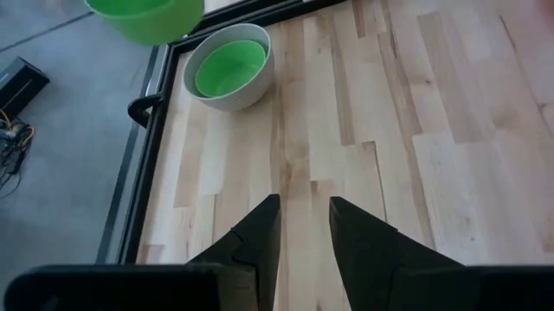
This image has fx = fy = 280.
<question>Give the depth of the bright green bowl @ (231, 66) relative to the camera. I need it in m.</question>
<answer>Approx. 0.484 meters.</answer>
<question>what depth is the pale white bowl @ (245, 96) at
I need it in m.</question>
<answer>Approx. 0.404 meters.</answer>
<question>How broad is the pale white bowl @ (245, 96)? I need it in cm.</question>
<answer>Approx. 14.7 centimeters.</answer>
